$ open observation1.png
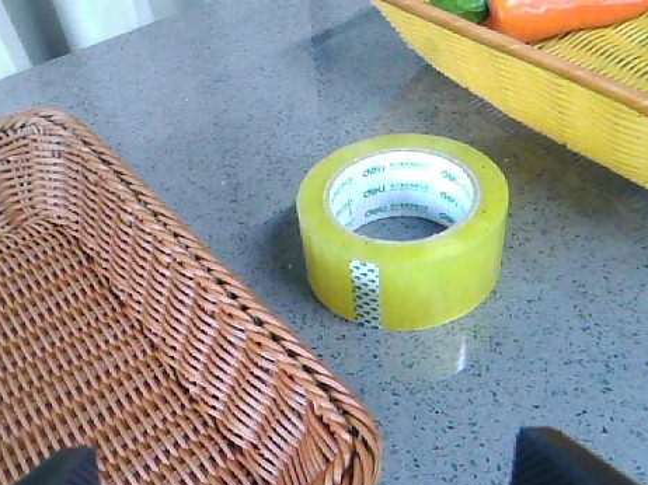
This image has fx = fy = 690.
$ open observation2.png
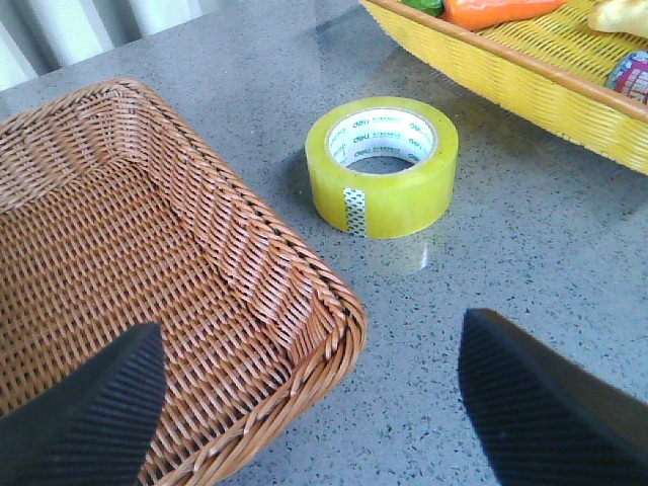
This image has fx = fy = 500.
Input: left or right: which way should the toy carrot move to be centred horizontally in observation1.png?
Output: left
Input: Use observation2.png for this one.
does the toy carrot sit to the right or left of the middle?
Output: right
